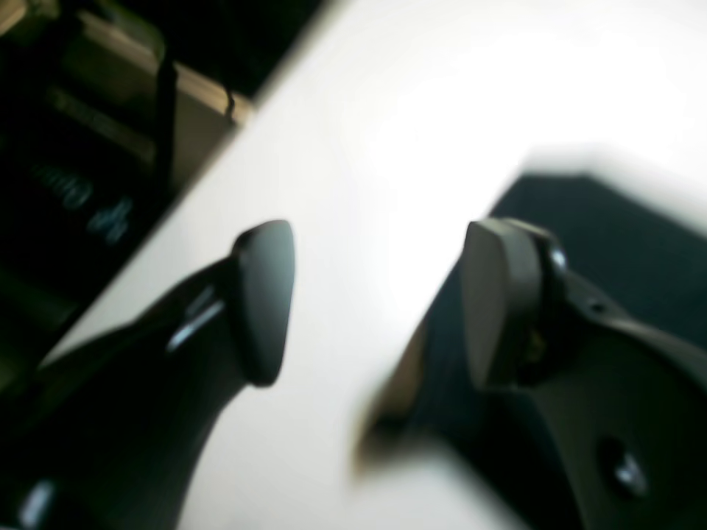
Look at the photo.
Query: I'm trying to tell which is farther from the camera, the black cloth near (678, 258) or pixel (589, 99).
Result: pixel (589, 99)
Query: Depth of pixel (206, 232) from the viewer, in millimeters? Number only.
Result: 316
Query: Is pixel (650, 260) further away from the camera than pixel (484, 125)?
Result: No.
